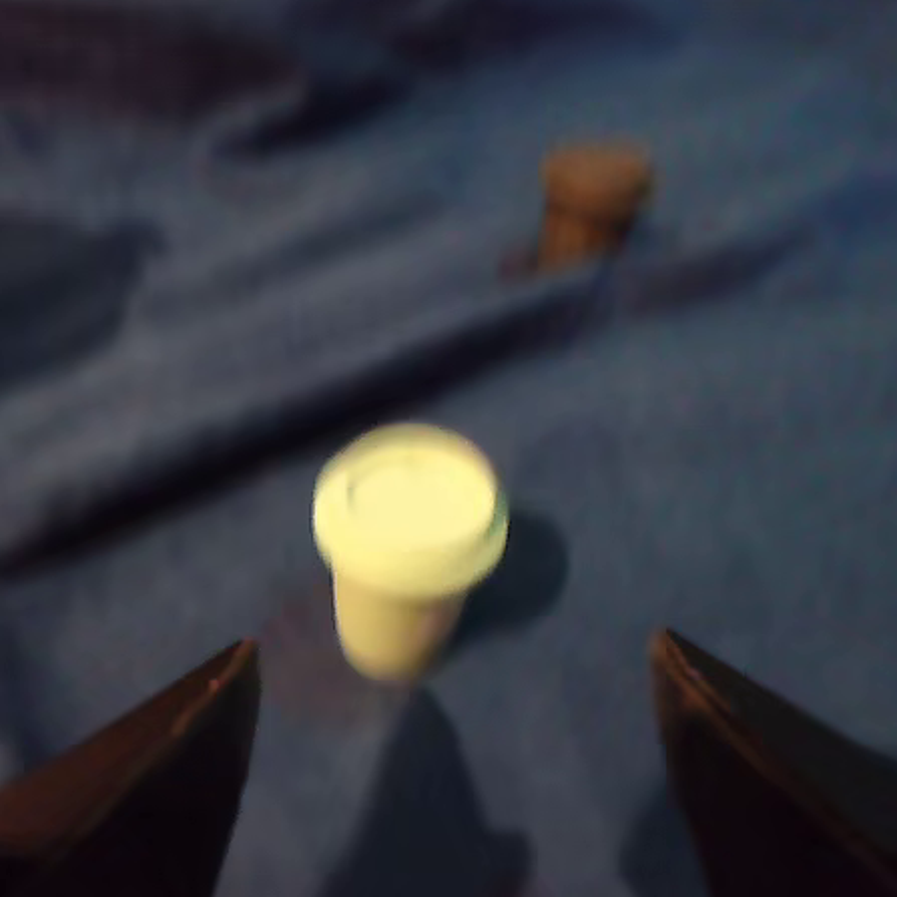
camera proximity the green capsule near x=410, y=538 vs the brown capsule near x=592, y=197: green capsule
